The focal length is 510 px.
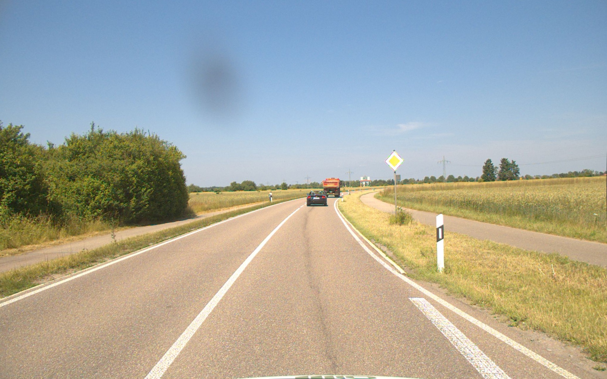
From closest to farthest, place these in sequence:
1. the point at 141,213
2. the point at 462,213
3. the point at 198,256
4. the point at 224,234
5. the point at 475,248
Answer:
the point at 198,256 < the point at 475,248 < the point at 224,234 < the point at 462,213 < the point at 141,213

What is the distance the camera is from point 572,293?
26.5ft

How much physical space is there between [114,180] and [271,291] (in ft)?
79.8

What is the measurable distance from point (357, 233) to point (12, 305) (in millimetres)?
12359

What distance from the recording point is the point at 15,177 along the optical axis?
2294 centimetres

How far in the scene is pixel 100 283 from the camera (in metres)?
8.44

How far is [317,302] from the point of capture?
23.0 feet

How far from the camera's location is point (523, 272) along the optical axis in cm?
1006

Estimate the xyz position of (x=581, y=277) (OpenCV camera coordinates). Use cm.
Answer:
(481, 152, 899)

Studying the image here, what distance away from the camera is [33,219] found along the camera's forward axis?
23542 millimetres

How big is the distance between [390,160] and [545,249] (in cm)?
934

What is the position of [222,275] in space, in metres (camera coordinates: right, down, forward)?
(-1.54, 1.53, 9.16)

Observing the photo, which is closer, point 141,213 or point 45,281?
point 45,281

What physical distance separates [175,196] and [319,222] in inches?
653

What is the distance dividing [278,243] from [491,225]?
1017 cm

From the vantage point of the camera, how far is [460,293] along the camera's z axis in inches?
302

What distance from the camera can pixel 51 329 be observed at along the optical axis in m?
5.66

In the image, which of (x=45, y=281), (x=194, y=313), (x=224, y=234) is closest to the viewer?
(x=194, y=313)

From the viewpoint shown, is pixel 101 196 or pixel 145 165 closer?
pixel 101 196

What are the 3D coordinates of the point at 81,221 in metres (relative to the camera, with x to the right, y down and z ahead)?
(-12.10, 1.79, 27.18)

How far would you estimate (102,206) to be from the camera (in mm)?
28379

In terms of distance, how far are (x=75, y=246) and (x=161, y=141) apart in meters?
15.4

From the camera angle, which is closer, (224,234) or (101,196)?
(224,234)
